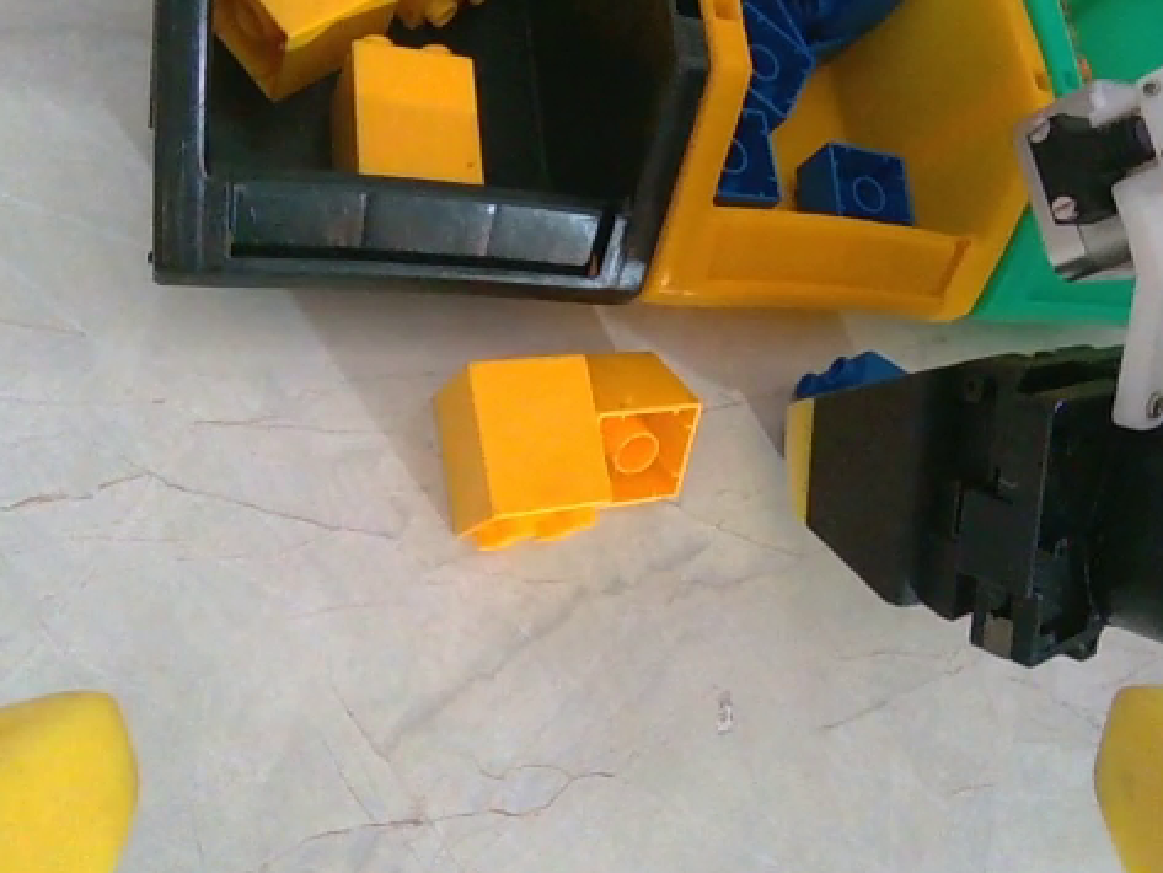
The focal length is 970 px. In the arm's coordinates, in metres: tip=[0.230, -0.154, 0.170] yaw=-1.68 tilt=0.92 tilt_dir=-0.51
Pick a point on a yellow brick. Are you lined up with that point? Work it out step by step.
Yellow brick: pixel (564, 451)
Where the gripper would land, going straight down: (308, 749)
Gap right in the image ≈ 0.048 m
Gap up in the image ≈ 0.068 m
Image right, in the arm's axes = (cos(yaw), sin(yaw)) = (cos(-1.68), sin(-1.68)) = (-0.109, -0.994)
Image up, in the arm's axes = (-sin(yaw), cos(yaw)) = (0.994, -0.109)
Move = gap right × image right + gap up × image up = 0.048 × (-0.109, -0.994) + 0.068 × (0.994, -0.109) = (0.062, -0.055) m
Goal = tip + move = (0.230, -0.154) + (0.062, -0.055) = (0.292, -0.209) m
Length of the move = √(0.062² + (-0.055)²) = 0.083 m
Lined up (within 0.02 m)? 0.083 ≥ 0.02, so no
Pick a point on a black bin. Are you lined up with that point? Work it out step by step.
Black bin: pixel (426, 229)
Where the gripper would land, going straight down: (308, 749)
Gap right in the image ≈ 0.008 m
Gap up in the image ≈ 0.116 m
Image right, in the arm's axes = (cos(yaw), sin(yaw)) = (cos(-1.68), sin(-1.68)) = (-0.109, -0.994)
Image up, in the arm's axes = (-sin(yaw), cos(yaw)) = (0.994, -0.109)
Move = gap right × image right + gap up × image up = 0.008 × (-0.109, -0.994) + 0.116 × (0.994, -0.109) = (0.114, -0.021) m
Goal = tip + move = (0.230, -0.154) + (0.114, -0.021) = (0.344, -0.175) m
Length of the move = √(0.114² + (-0.021)²) = 0.116 m
Lined up (within 0.02 m)? 0.116 ≥ 0.02, so no
